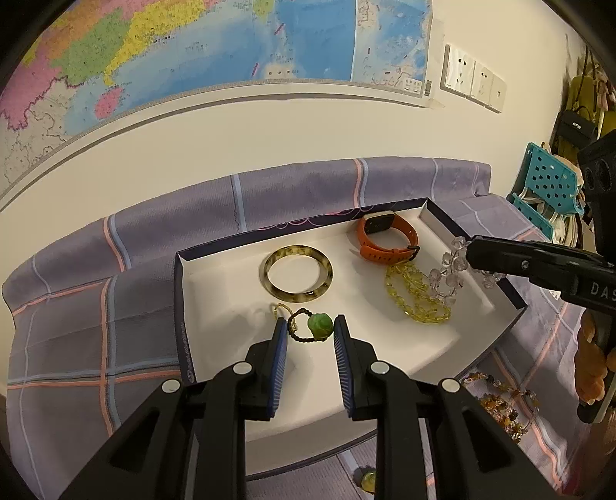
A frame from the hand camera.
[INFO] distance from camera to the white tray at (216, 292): 20 cm
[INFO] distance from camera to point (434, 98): 27 cm
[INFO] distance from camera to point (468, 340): 17 cm
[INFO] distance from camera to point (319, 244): 24 cm
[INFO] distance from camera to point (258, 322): 18 cm
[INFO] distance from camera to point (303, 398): 15 cm
